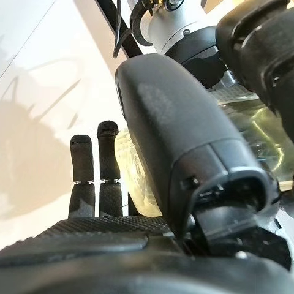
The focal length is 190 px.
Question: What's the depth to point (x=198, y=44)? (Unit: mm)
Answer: It's about 144 millimetres away.

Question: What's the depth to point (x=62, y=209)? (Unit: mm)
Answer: It's about 435 millimetres away.

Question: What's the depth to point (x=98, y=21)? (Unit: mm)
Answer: It's about 315 millimetres away.

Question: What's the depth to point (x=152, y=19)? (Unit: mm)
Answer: It's about 165 millimetres away.

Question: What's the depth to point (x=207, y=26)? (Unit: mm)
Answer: It's about 149 millimetres away.

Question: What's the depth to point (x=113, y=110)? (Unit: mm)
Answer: It's about 330 millimetres away.

